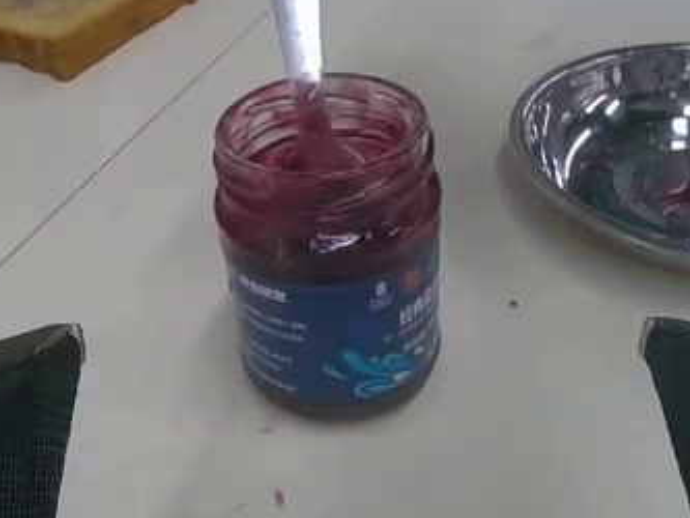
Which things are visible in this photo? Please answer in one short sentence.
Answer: The photo shows an open jar of dark red jam with a utensil in it, a shiny metal bowl, part of a slice of bread, and two dark gripper fingers on a pale surface.
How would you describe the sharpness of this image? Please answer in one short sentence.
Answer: The image is somewhat soft, and the small print is difficult to read.
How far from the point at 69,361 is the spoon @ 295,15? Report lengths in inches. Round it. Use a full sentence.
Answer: The distance from the spoon @ 295,15 to the point at 69,361 is 5 inches.
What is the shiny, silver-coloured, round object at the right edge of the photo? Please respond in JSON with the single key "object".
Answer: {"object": "metal bowl"}
